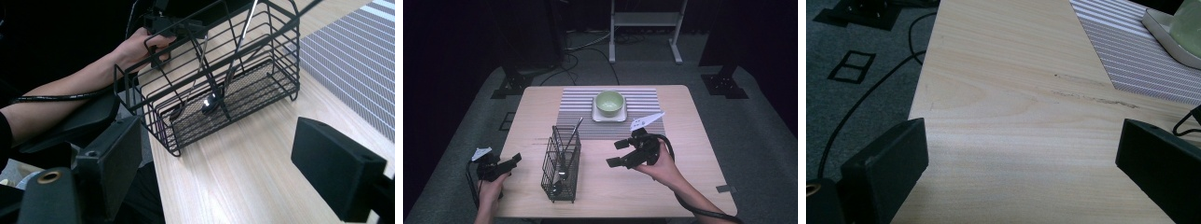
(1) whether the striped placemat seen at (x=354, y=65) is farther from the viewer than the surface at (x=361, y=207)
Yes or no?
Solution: yes
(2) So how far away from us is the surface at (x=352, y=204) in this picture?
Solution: 67 mm
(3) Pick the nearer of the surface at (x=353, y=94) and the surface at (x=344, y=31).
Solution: the surface at (x=353, y=94)
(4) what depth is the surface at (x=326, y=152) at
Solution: 78 mm
